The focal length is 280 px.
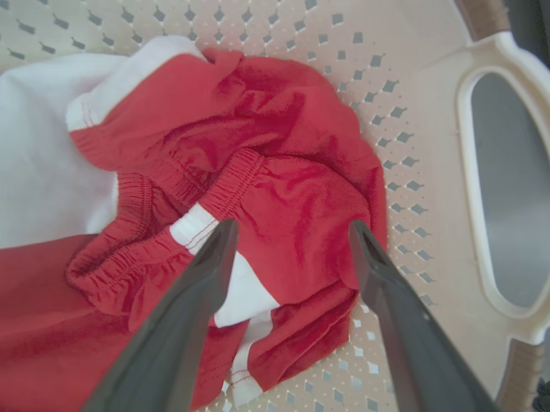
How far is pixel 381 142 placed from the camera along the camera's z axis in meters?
0.141

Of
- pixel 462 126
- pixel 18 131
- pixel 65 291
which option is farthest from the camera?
pixel 65 291

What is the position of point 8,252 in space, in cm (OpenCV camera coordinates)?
(-13.1, 2.3, 13.5)

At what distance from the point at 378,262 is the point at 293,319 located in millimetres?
109

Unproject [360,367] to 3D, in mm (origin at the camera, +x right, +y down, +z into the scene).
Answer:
(48, 91, 147)

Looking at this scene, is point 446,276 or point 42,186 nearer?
point 446,276

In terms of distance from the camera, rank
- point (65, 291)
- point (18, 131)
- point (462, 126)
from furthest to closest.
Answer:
point (65, 291) > point (18, 131) > point (462, 126)

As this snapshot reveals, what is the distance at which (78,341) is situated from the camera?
0.159m

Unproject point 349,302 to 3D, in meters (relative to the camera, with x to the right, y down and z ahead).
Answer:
(0.048, 0.063, 0.173)

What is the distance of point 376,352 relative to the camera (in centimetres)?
14.7

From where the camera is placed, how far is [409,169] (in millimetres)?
130

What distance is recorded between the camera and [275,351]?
176 mm

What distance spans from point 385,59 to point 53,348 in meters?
0.228

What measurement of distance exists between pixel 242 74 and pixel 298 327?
0.515ft

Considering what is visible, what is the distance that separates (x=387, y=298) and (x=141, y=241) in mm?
145

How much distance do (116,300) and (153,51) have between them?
0.455 ft

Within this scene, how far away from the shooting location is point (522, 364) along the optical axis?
9.1 centimetres

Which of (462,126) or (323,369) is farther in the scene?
(323,369)

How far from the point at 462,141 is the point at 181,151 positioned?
14.1cm

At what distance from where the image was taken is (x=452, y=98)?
0.104 metres

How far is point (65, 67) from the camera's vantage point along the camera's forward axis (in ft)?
0.441

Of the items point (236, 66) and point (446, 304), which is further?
point (236, 66)

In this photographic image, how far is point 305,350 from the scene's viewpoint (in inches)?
6.67
